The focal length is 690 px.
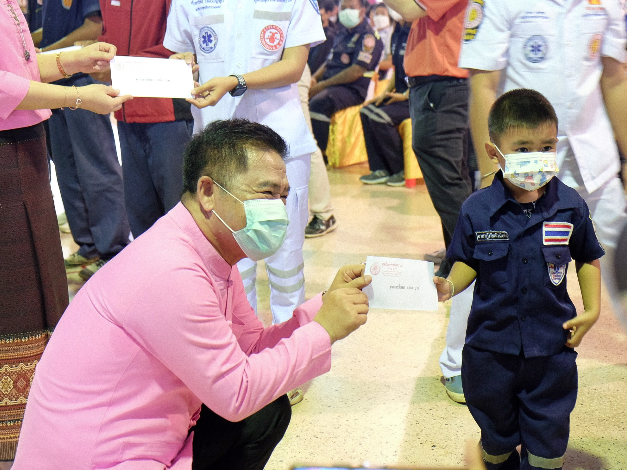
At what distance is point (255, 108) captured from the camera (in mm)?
2561

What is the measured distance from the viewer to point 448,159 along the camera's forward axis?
335 centimetres

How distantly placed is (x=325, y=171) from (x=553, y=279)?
285cm

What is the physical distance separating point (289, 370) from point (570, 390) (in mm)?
805

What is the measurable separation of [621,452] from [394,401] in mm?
759

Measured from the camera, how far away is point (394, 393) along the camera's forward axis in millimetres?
2612

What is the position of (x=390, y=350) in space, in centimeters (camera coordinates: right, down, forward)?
(33, 49, 296)

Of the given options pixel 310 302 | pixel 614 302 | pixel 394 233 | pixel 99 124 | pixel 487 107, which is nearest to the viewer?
pixel 614 302

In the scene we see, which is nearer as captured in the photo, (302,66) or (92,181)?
(302,66)

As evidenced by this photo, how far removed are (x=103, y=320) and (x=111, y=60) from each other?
1131 mm

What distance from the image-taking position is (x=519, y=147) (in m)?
1.85

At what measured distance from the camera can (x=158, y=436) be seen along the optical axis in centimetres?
153

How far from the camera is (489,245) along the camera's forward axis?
5.98ft

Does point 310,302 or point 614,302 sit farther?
point 310,302

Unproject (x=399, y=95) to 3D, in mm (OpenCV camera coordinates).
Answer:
(773, -1253, 6269)

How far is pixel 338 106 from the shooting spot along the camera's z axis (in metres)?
6.80

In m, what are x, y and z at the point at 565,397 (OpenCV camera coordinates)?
(0.66, 0.43, 1.84)

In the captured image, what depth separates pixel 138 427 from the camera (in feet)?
4.88

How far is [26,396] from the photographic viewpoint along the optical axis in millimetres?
2119

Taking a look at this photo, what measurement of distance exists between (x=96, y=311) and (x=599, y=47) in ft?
5.52

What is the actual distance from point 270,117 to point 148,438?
1.40m

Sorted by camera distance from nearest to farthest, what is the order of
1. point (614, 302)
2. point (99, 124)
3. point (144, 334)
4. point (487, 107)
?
point (614, 302), point (144, 334), point (487, 107), point (99, 124)

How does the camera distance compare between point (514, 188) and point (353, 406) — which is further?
point (353, 406)
